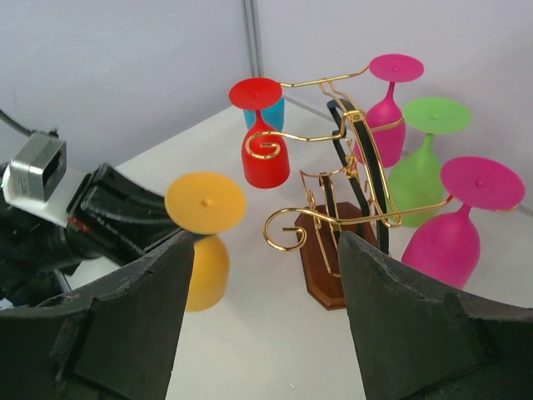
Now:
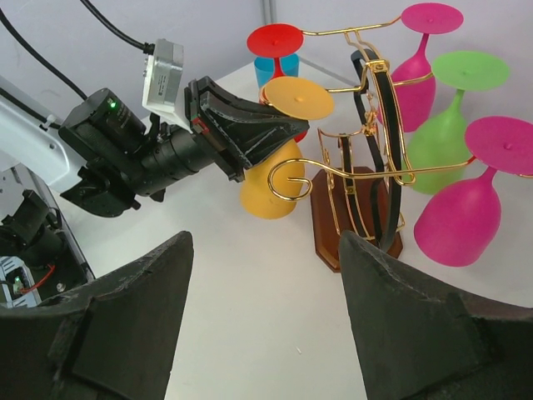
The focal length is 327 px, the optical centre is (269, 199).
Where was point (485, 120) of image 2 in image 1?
[456, 160]
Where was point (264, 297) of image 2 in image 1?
[259, 341]
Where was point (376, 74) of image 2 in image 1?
[354, 124]
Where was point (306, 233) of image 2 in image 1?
[297, 273]
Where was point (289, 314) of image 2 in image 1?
[285, 358]
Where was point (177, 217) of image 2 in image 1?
hidden
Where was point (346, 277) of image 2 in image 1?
on the gripper
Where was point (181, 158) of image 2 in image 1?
moved
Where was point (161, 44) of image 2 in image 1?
moved
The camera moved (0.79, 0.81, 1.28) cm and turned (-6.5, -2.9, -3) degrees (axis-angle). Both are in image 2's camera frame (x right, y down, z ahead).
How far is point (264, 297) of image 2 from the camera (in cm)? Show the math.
Same point in image 1: (259, 341)
Lens distortion: small
Corrected for the turn = (259, 341) rotated by (6.5, 2.9, 3) degrees = (269, 298)
Parallax in x = 269 - 264 = 5 px, too small to triangulate
Depth by eye ≈ 49.3 cm
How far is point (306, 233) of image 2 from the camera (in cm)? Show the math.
Same point in image 1: (297, 273)
Lens distortion: small
Corrected for the turn = (297, 273) rotated by (6.5, 2.9, 3) degrees = (310, 237)
Parallax in x = 310 - 306 = 4 px, too small to triangulate
Depth by eye ≈ 55.6 cm
